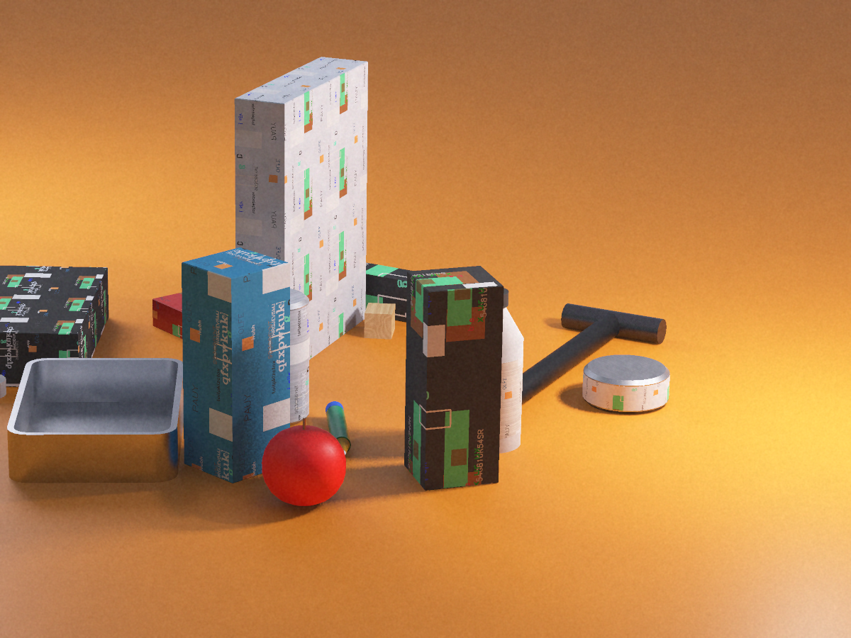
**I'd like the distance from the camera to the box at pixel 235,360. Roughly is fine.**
2.2 m

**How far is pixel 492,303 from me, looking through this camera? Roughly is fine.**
2.2 m

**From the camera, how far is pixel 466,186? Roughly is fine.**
3.3 m

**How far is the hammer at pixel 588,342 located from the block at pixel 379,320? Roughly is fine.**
0.2 m

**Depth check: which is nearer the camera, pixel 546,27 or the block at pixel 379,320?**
the block at pixel 379,320

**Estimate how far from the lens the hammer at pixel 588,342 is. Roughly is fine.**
2.6 m

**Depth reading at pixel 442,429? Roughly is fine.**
2.3 m

